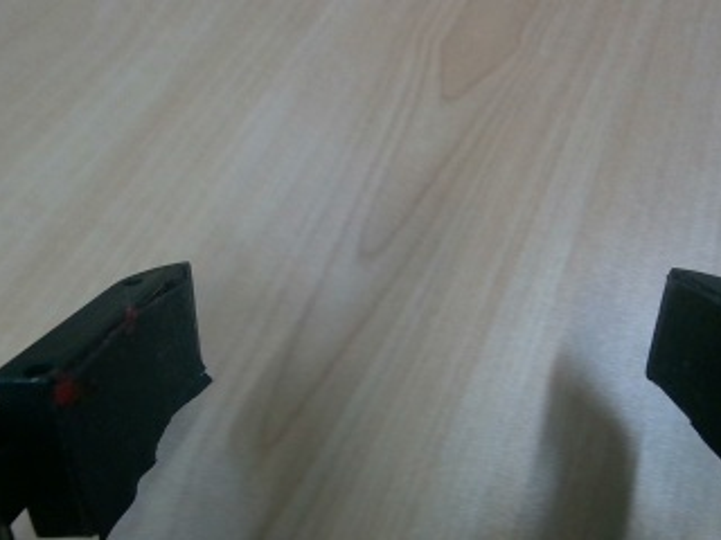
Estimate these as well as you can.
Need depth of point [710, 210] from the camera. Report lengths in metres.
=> about 0.123 m
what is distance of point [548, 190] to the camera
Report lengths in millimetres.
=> about 129 mm
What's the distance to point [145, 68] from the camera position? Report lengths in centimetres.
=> about 16.2 cm
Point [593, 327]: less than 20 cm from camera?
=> yes
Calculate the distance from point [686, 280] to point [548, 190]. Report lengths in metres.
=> about 0.055 m
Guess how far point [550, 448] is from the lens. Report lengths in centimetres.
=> about 10.1 cm
